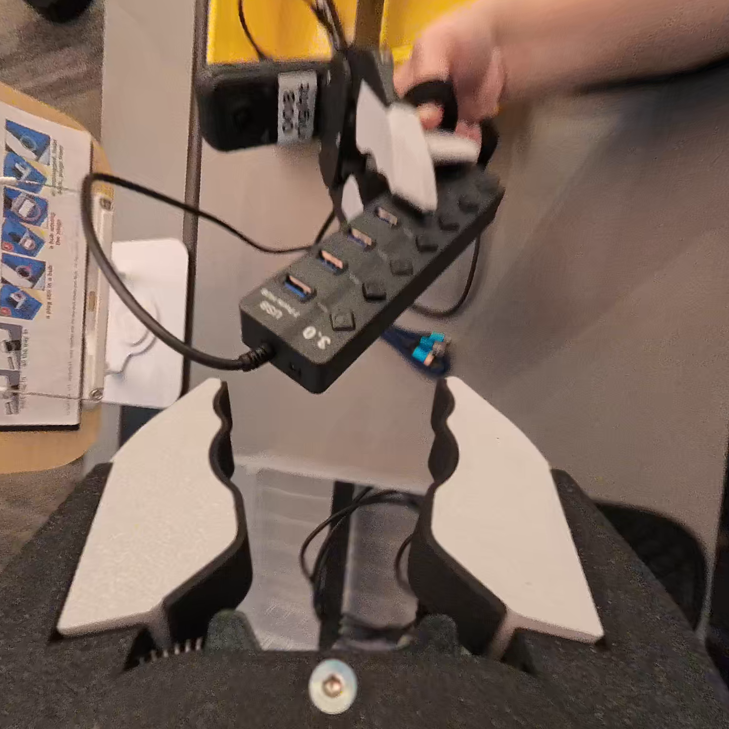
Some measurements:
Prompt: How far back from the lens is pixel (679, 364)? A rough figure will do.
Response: Approximately 38 centimetres.

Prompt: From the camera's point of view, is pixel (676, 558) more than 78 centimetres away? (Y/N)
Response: N

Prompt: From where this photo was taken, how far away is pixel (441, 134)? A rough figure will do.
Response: About 24 centimetres from the camera.

